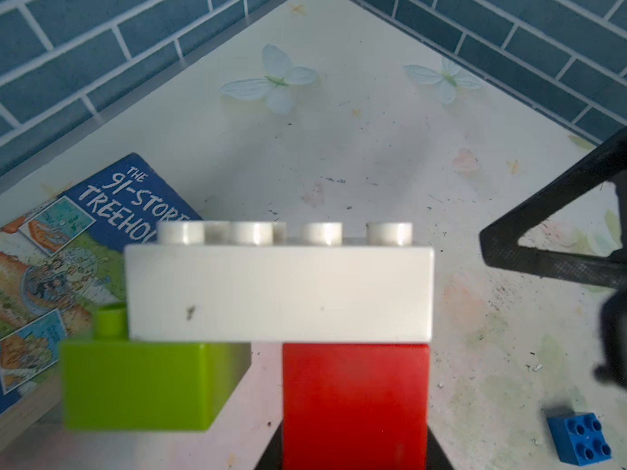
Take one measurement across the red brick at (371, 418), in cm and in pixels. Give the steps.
Physical size ≈ 3.2 cm
Opposite edges: (284, 418), (427, 419)
Apparent size = √((427 − 284)² + (419 − 418)²) = 143 px
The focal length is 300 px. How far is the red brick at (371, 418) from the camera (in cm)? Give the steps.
Distance from the camera = focal length × physical size ÷ apparent size = 300 × 3.2 ÷ 143 = 6.7 cm
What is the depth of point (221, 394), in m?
0.073
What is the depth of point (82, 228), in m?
0.237
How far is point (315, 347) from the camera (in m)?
0.067
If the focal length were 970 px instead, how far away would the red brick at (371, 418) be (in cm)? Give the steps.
Distance from the camera = focal length × physical size ÷ apparent size = 970 × 3.2 ÷ 143 = 21.7 cm
